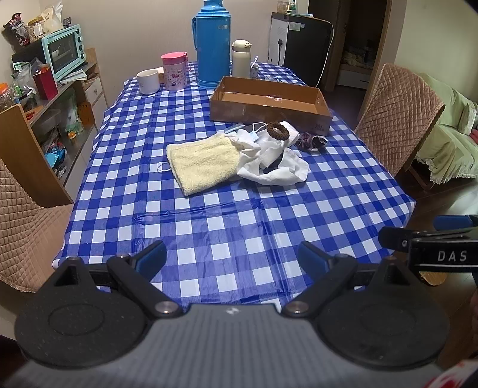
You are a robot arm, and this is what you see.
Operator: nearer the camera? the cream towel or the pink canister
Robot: the cream towel
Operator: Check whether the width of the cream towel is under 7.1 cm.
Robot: no
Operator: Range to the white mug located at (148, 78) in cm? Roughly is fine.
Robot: 70 cm
